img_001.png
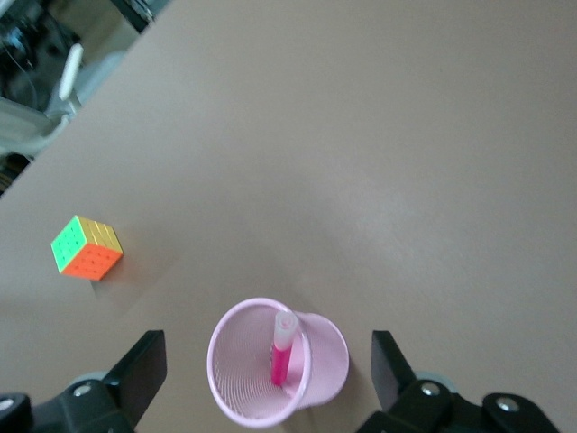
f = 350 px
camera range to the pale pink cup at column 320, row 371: 31.1 cm.
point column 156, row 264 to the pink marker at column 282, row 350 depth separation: 20.6 cm.
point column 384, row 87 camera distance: 39.3 cm.
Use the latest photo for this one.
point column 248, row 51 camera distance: 52.2 cm.
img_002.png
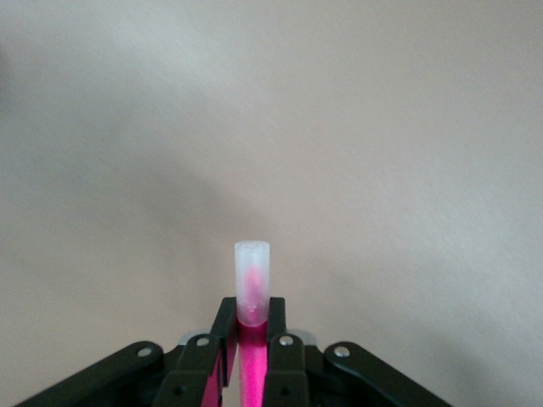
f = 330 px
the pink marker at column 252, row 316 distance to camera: 14.2 cm.
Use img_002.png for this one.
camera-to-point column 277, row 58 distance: 26.3 cm.
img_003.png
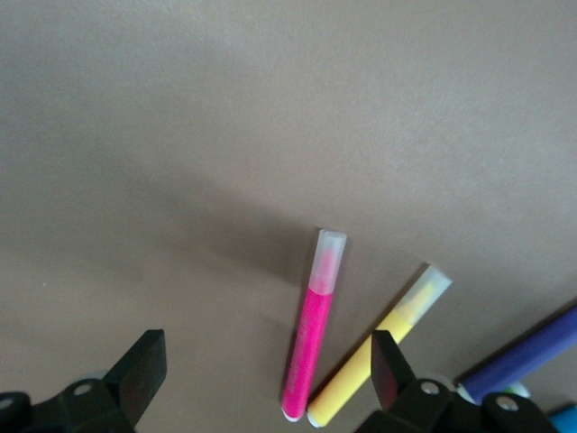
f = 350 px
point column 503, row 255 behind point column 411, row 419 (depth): 11.6 cm.
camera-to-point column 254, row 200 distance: 19.7 cm.
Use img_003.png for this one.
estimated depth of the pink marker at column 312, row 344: 21.1 cm.
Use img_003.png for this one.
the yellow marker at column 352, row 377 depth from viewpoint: 21.9 cm.
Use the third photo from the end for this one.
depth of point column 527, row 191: 29.6 cm.
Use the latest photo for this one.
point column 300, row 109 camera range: 18.2 cm.
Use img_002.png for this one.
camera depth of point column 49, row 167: 29.3 cm.
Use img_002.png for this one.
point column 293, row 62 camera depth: 26.2 cm.
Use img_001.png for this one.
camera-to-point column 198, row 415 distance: 37.3 cm.
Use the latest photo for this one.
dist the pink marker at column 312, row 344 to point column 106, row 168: 15.6 cm.
